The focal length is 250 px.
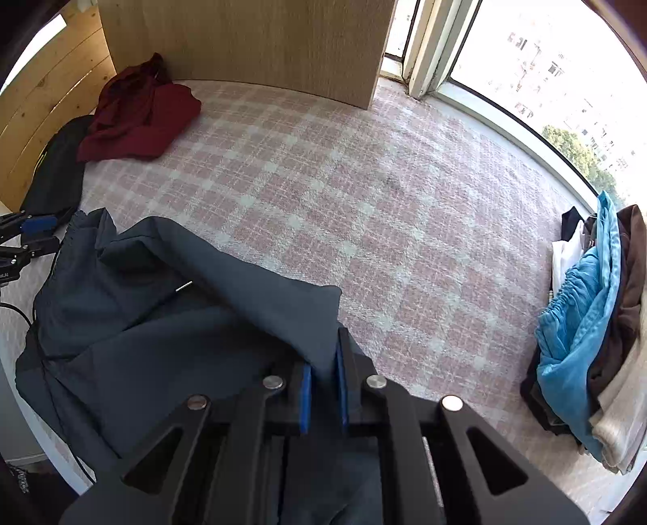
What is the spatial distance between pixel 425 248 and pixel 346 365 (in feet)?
0.482

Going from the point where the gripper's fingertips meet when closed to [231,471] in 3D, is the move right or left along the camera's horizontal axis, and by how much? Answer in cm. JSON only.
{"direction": "left", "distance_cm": 2.2}

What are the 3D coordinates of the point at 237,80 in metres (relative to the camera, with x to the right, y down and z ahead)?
(-0.126, -0.273, 0.265)

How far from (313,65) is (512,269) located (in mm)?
312

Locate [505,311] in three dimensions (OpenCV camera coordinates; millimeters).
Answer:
(169, 39, 185)

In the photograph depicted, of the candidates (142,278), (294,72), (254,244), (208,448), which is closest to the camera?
(208,448)

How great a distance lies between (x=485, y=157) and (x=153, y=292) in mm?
369

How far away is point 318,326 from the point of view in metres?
0.108

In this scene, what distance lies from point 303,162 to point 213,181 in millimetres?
90

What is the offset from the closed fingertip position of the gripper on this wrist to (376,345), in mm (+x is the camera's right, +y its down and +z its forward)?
(37, 20, 48)

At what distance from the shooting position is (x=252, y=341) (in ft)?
0.459

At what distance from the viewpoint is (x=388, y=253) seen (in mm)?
198

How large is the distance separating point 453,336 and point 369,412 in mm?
147

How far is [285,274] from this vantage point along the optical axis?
19.1 centimetres

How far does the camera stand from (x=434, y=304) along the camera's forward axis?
0.187 metres

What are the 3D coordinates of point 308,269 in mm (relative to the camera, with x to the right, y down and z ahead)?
(-12, 0, 192)

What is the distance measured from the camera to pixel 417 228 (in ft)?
0.673

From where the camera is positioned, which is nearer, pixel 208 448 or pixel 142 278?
pixel 208 448

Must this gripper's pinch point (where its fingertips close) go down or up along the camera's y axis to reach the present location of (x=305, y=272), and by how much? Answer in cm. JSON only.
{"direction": "up", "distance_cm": 3.4}

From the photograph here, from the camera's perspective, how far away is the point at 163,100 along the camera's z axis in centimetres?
22.5

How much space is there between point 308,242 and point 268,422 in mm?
153

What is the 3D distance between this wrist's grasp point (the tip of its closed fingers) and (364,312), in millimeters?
62

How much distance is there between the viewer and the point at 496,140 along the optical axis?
25.0 centimetres

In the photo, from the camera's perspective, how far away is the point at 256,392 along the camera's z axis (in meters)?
0.070

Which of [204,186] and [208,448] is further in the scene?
[204,186]

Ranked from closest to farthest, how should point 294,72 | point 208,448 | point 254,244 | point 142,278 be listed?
point 208,448 < point 142,278 < point 254,244 < point 294,72

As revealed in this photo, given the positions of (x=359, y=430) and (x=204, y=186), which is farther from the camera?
(x=204, y=186)
